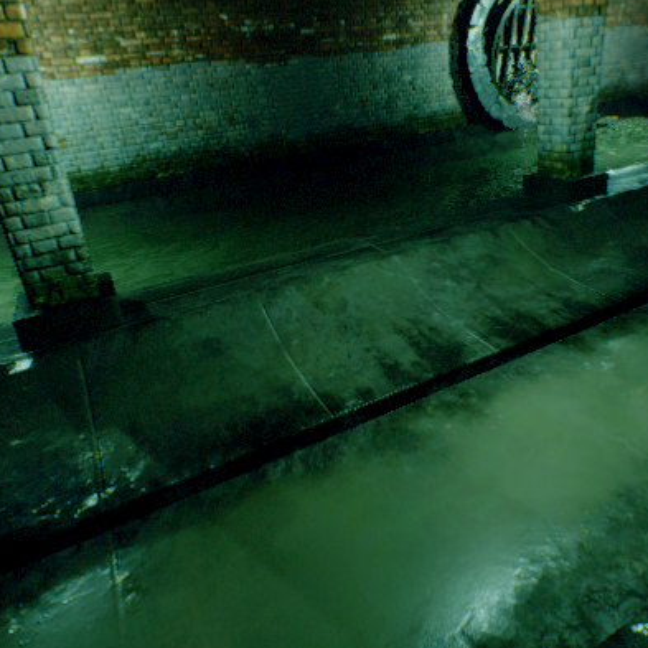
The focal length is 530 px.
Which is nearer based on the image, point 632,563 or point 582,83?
point 632,563

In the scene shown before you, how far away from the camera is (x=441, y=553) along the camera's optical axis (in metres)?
2.42

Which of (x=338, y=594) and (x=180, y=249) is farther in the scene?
(x=180, y=249)

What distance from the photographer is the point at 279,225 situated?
7672 mm

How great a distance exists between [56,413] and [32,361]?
44 cm

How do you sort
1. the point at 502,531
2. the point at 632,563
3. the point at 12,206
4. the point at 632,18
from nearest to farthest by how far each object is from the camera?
the point at 632,563 → the point at 502,531 → the point at 12,206 → the point at 632,18

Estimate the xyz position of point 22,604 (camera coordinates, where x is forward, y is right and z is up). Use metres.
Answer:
(2.52, -1.29, -1.18)

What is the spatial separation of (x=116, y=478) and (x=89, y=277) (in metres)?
1.47

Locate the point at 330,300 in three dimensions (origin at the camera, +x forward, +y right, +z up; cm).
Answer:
(412, 6, 20)

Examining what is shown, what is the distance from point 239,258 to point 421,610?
4.53 metres

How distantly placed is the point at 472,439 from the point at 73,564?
6.82ft

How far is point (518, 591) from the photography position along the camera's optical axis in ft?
7.25

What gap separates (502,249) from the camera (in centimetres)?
469

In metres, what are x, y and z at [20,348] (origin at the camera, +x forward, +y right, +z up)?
(3.73, -2.02, -0.14)

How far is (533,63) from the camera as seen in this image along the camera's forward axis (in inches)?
405

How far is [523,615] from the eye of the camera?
212 centimetres

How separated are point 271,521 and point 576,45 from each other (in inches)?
196

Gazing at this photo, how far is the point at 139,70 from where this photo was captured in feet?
25.0

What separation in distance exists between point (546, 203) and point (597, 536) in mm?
3944

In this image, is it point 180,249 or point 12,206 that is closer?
point 12,206

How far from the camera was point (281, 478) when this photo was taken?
297cm

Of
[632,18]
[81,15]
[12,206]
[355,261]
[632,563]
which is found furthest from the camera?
[632,18]

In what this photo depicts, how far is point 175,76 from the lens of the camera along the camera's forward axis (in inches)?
310
